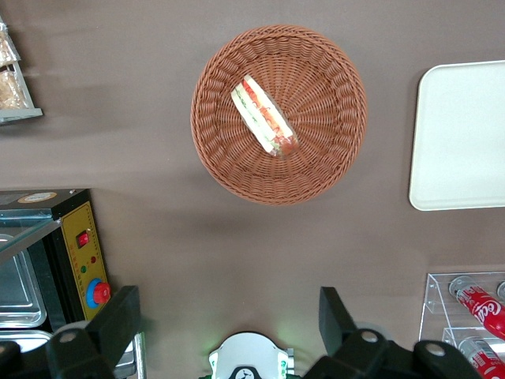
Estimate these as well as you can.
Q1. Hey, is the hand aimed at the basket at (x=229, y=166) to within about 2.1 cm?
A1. no

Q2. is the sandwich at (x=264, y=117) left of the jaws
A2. no

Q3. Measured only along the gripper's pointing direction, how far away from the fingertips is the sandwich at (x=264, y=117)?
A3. Around 32.4 cm to go.

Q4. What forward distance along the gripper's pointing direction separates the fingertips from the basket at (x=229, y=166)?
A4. Roughly 41.6 cm.

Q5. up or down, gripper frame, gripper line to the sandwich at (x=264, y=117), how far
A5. Go 11.6 cm up.

